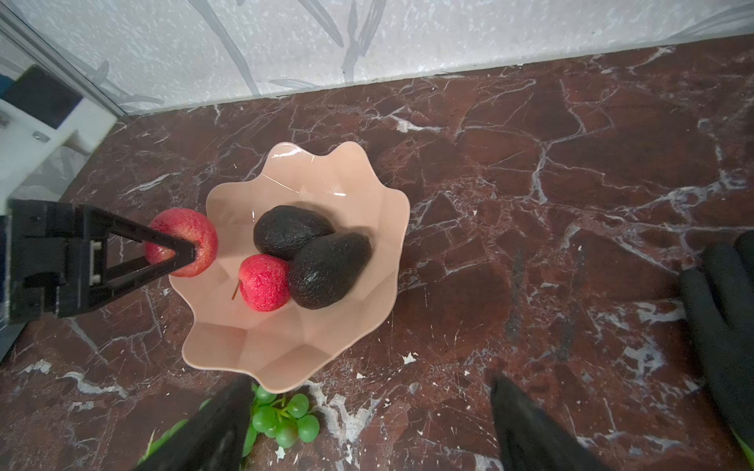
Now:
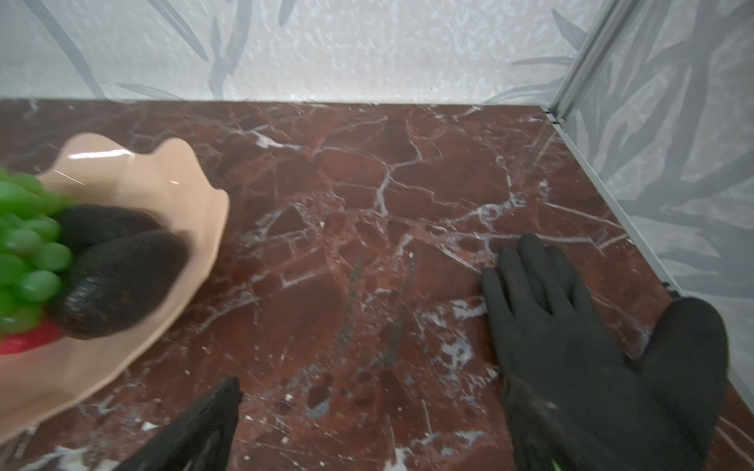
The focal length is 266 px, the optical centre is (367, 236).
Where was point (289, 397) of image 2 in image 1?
[467, 373]
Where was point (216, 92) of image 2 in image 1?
[347, 75]
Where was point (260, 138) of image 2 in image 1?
[399, 122]
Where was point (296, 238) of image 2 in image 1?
[451, 227]
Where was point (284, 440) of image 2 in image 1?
[468, 408]
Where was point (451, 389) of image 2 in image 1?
[638, 394]
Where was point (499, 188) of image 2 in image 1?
[702, 165]
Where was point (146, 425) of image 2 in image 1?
[358, 375]
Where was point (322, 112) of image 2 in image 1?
[458, 84]
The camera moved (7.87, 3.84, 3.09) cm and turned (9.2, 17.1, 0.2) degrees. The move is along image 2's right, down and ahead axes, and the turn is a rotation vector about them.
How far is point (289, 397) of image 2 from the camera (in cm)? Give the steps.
Same point in image 1: (467, 373)
Lens distortion: small, but non-square pixels can throw off triangulation
Depth by eye ≈ 20.2 cm
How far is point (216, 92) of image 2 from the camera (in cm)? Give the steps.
Same point in image 1: (347, 75)
Lens distortion: small, but non-square pixels can throw off triangulation
Depth by eye ≈ 46.4 cm
